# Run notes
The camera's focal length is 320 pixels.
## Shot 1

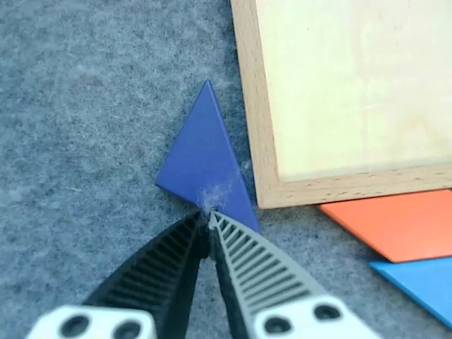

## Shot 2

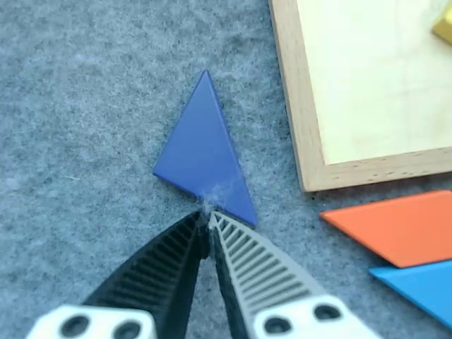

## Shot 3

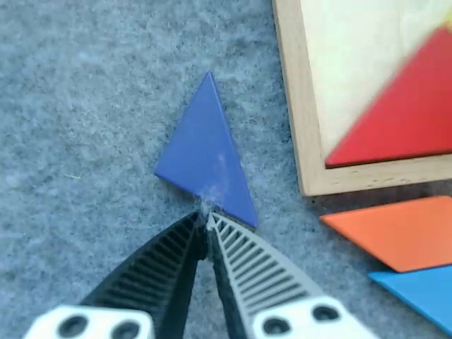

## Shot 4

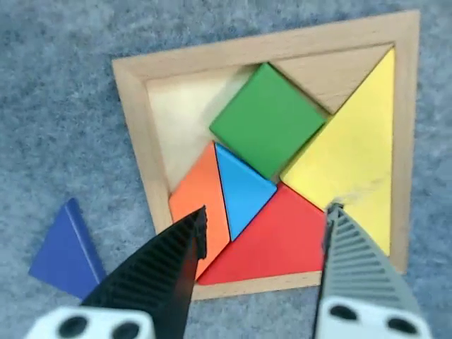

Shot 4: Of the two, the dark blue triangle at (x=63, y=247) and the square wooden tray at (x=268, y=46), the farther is the dark blue triangle.
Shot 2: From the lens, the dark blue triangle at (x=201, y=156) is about 0.122 m away.
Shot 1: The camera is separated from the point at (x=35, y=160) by 0.135 m.
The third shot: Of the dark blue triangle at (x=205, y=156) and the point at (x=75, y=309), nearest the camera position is the point at (x=75, y=309).
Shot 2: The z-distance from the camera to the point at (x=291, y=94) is 0.123 m.
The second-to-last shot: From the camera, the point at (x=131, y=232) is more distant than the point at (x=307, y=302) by 0.053 m.
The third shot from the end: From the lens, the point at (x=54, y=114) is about 0.136 m away.
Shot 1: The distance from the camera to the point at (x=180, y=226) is 0.113 m.
